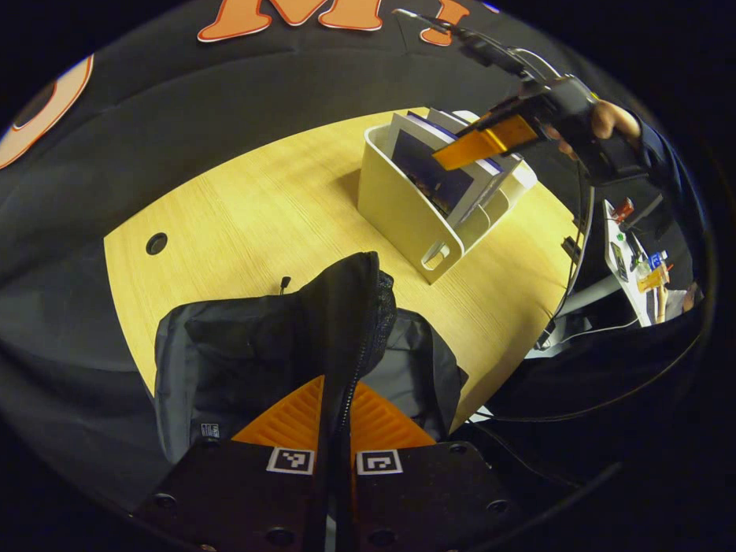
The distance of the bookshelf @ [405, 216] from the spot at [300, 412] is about 34.5 centimeters.
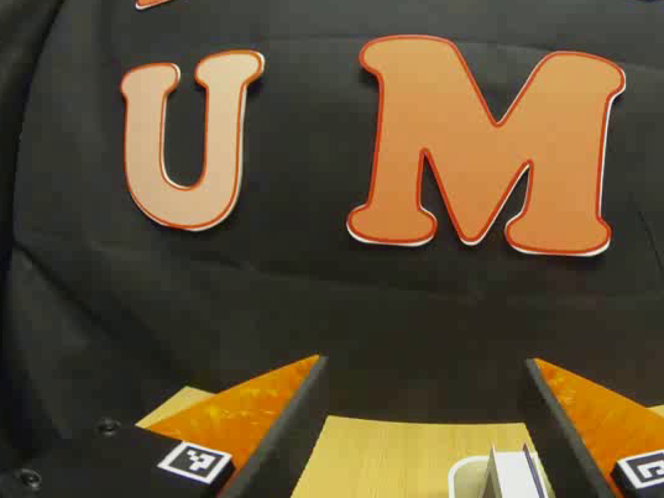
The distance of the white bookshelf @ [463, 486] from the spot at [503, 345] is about 30.7 centimeters.
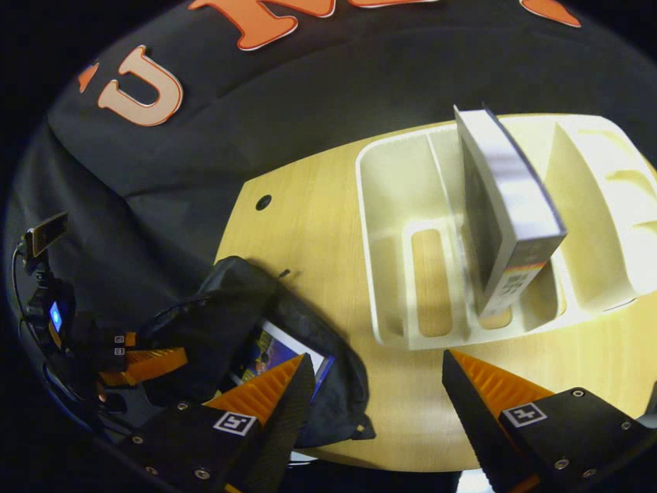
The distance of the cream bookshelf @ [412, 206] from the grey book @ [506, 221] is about 24.4 centimeters.
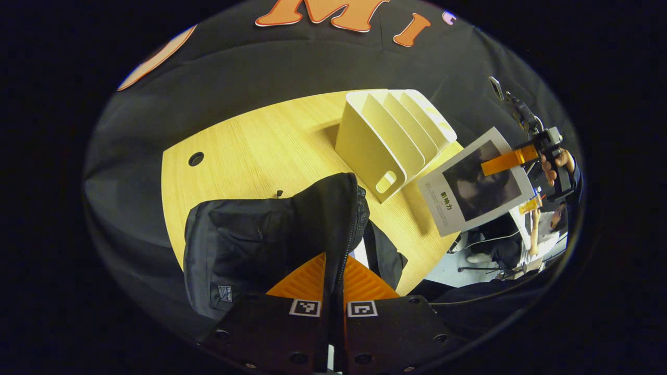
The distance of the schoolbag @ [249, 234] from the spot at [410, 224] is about 39.3 centimeters.
